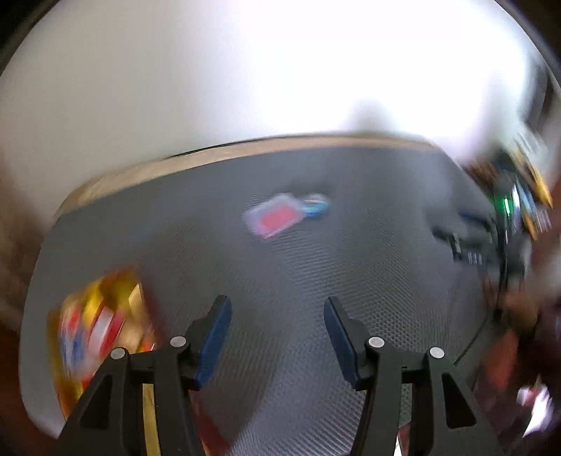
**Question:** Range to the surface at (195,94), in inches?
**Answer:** 14 in

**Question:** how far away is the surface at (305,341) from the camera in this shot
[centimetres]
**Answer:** 23 cm

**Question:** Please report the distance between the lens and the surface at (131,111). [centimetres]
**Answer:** 33 cm

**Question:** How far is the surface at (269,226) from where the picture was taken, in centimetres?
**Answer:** 34 cm

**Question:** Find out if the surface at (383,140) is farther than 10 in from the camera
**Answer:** Yes

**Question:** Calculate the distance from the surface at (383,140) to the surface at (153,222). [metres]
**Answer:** 0.65 m

